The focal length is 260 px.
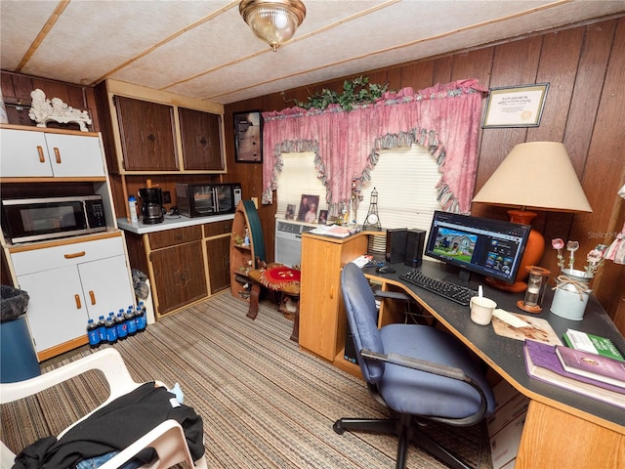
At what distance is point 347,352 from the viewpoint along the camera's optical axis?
1949mm

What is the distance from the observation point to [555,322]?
119 centimetres

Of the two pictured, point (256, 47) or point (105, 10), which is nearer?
point (105, 10)

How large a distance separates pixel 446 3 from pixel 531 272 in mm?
1371

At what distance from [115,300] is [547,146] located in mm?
3299

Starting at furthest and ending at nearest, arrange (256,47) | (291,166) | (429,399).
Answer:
(291,166) > (256,47) > (429,399)

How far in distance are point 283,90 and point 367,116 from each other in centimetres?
104

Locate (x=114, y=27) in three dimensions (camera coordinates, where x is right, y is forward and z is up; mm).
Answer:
(-1120, 1472, 1170)

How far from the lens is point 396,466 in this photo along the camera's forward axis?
127cm

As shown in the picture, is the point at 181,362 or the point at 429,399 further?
the point at 181,362

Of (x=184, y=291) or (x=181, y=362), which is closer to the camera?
(x=181, y=362)

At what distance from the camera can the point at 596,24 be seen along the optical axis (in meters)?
1.37

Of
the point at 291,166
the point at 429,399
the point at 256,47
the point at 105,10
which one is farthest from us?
the point at 291,166

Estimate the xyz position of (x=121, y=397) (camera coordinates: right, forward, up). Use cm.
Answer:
(-84, 114, -72)

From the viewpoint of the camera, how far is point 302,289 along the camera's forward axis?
205cm

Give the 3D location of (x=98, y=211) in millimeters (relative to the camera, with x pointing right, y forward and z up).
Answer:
(-1848, 2240, 198)

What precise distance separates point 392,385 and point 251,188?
8.61 ft

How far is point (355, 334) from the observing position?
43.4 inches

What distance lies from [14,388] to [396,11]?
2.32 metres

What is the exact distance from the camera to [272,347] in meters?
2.23

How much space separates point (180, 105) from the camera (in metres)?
2.82

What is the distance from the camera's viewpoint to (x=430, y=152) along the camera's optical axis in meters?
1.95

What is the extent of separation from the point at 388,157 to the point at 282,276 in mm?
1445
